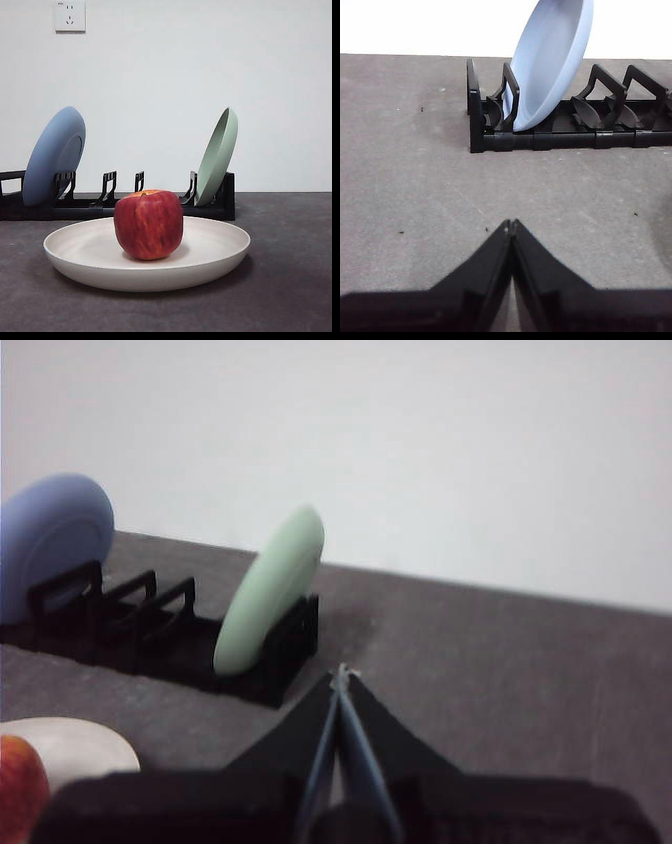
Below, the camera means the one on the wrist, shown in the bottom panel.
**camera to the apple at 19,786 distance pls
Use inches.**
12 in

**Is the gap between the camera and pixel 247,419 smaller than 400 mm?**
no

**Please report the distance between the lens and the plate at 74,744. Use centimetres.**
40 cm

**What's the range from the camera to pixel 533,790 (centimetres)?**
6 cm

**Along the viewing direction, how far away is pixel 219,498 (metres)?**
0.86 m

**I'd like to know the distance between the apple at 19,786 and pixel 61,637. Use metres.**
0.27 m

